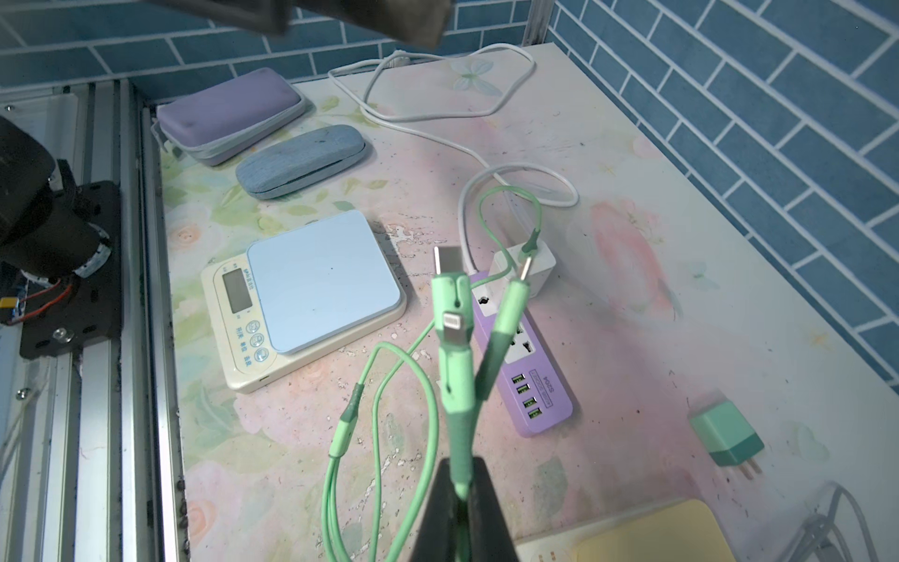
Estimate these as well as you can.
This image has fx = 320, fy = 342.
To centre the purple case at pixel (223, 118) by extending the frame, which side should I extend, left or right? left
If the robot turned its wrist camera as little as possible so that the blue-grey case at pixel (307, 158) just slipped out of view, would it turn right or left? right
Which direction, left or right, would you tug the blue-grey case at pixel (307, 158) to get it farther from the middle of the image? left
